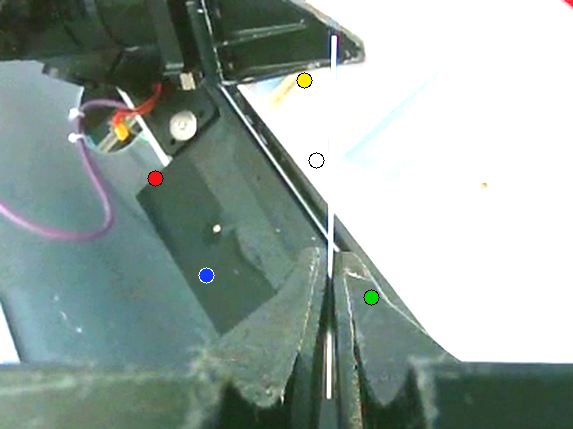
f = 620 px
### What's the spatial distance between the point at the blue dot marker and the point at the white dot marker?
15.0 cm

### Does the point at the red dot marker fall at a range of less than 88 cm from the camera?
yes

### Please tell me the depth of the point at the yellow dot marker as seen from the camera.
34.9 cm

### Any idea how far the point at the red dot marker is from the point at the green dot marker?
52.7 cm

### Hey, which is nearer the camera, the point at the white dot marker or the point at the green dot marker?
the point at the green dot marker

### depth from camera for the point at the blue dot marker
57.9 cm

